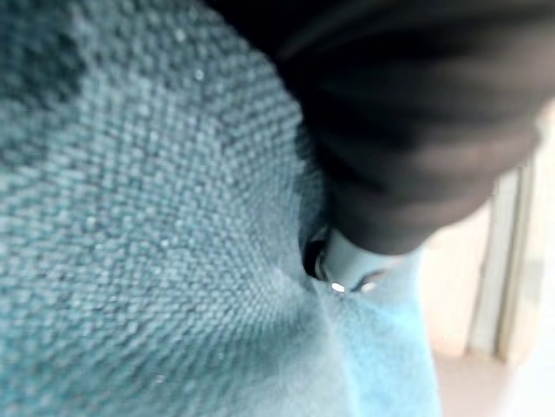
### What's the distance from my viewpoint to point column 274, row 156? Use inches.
around 2.7 inches

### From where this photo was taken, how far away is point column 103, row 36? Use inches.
around 1.8 inches

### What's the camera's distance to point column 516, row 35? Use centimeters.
around 4.0 centimeters

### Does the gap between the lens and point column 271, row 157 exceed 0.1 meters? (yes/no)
no

